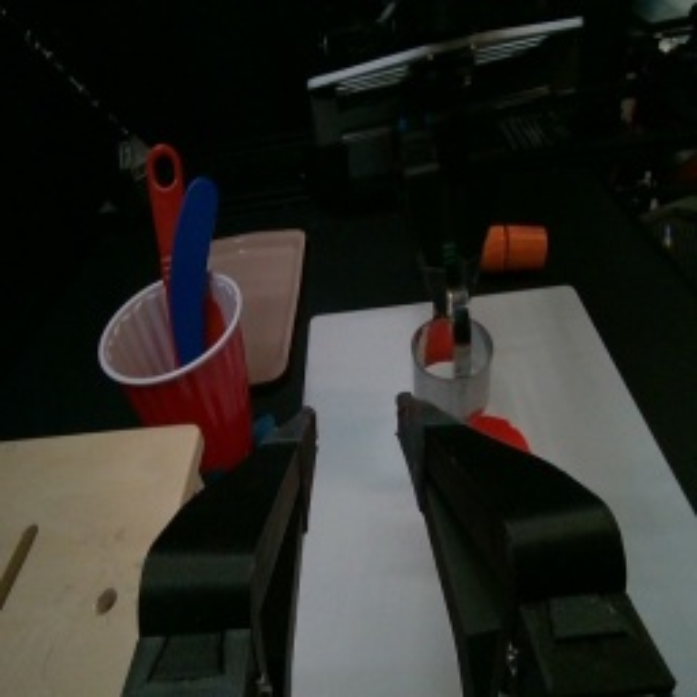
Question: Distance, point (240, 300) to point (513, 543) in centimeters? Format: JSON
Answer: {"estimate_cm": 24.6}

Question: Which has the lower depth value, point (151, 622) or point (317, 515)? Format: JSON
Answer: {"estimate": "point (151, 622)"}

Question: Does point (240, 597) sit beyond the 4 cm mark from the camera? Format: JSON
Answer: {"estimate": true}

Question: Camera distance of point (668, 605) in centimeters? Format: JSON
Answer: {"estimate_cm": 24.4}

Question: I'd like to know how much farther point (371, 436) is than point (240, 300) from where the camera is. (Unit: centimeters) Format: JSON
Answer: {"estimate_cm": 5.3}

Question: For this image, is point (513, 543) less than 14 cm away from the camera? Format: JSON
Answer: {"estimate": true}

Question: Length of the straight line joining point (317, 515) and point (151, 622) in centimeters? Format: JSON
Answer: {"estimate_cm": 24.5}

